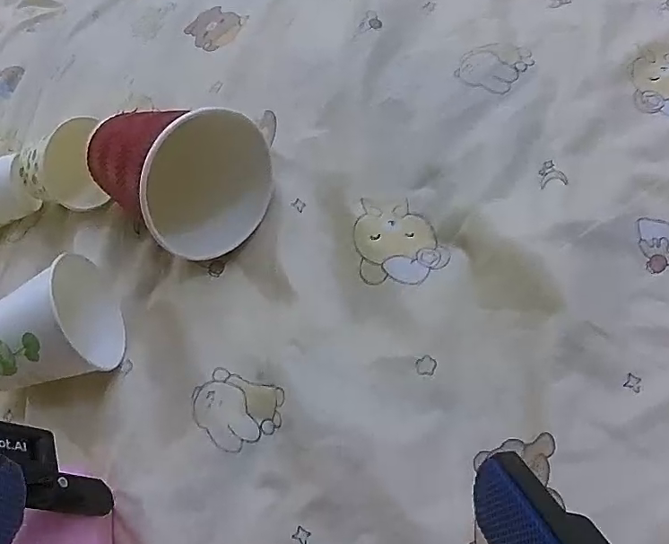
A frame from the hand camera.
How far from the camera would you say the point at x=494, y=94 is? Roughly 31.7 centimeters from the viewpoint.
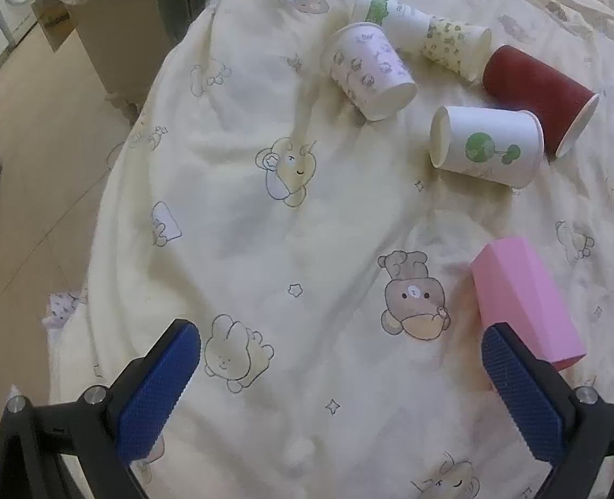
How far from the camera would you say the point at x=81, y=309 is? Roughly 21.0 centimeters from the viewpoint.
